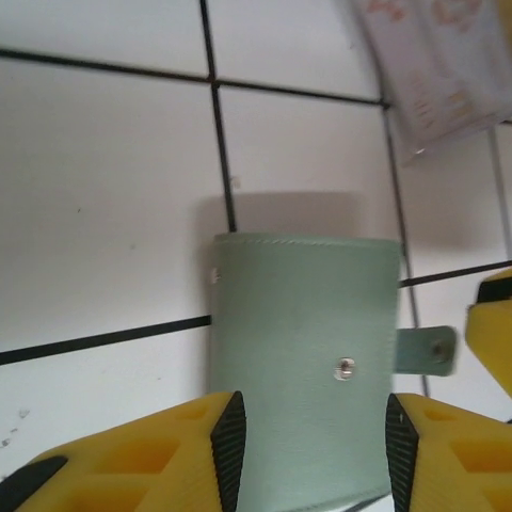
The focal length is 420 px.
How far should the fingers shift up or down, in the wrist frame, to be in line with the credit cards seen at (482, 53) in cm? up: 7.1
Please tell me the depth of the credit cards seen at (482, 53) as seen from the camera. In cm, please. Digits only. 21.2
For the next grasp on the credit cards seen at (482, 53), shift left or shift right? right
